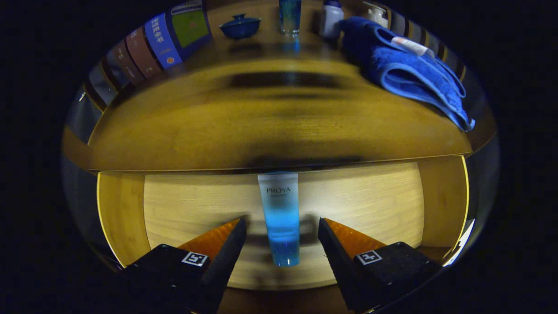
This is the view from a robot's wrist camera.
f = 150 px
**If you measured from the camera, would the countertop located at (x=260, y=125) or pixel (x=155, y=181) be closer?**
The countertop located at (x=260, y=125).

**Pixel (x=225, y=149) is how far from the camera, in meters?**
0.076 m.

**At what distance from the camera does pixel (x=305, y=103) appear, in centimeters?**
8.8 cm.

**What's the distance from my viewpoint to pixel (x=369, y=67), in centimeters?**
9.3 cm.

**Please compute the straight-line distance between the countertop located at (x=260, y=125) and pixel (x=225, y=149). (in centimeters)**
2.5 cm.

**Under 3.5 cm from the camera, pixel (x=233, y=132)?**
No.

